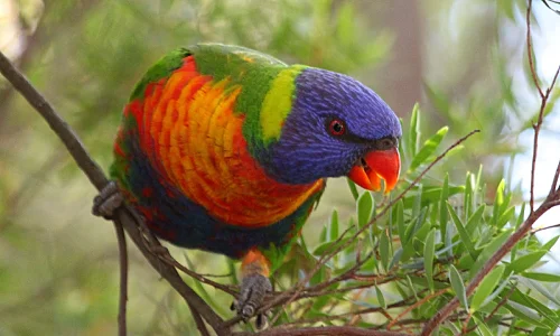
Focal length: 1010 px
> Which lies at a shorter distance from the camera: the narrow leaf @ (429, 258) or the rainbow lorikeet?
Options: the narrow leaf | the rainbow lorikeet
the narrow leaf
> So how far away from us is the green leaf @ (445, 213) in this picture?
Options: 0.387 metres | 0.581 metres
0.387 metres
> How far does the camera sit from the point at (382, 180)?
Options: 0.405 metres | 1.942 metres | 0.886 metres
0.405 metres
> For this image, determine the depth of the point at (316, 154).
Options: 0.091 metres | 0.417 metres | 0.195 metres
0.417 metres
> At what distance from the camera does the point at (149, 82) appear?
Options: 0.230 metres | 0.464 metres
0.464 metres
> What is the depth value of the point at (147, 118)?
Options: 0.455 metres | 0.208 metres | 0.308 metres
0.455 metres
> I need the actual distance from the narrow leaf @ (429, 258) to the rainbow lorikeet @ (244, 151), not the on-screen one.
Options: 0.176 metres | 0.060 metres | 0.103 metres | 0.299 metres
0.103 metres
> Determine the distance from the green leaf @ (445, 213) to the point at (149, 82).
Options: 0.157 metres | 0.311 metres
0.157 metres
